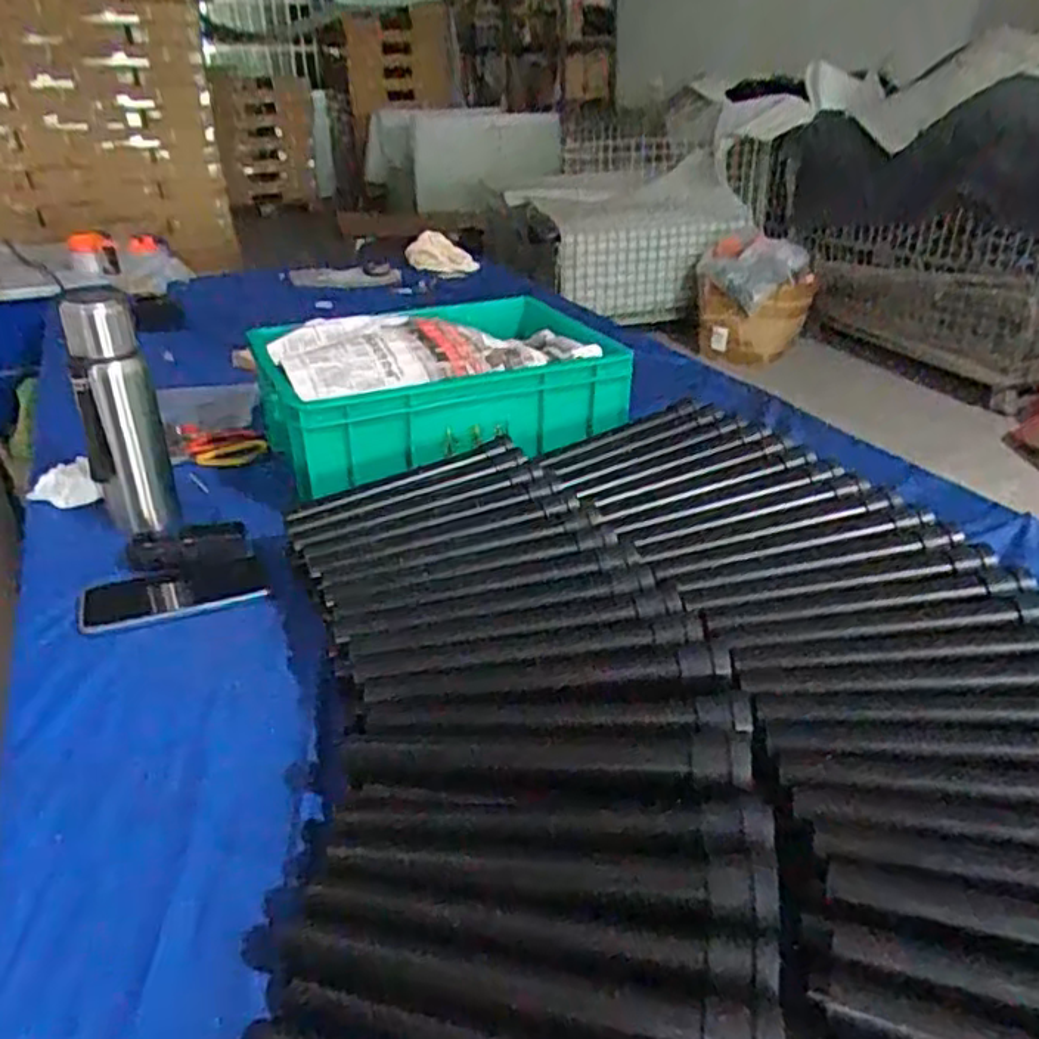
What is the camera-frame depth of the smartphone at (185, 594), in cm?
79.0
